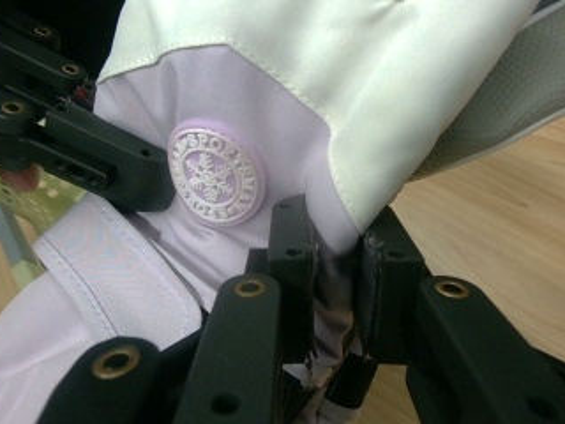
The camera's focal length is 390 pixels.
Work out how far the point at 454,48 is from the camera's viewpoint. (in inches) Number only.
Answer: 2.8
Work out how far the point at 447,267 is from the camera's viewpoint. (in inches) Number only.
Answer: 10.5
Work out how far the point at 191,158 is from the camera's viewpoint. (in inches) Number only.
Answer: 3.9
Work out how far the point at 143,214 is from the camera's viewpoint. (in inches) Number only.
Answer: 4.5
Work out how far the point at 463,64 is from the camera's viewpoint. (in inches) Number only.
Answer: 2.8
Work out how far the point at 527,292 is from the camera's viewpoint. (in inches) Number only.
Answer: 9.6
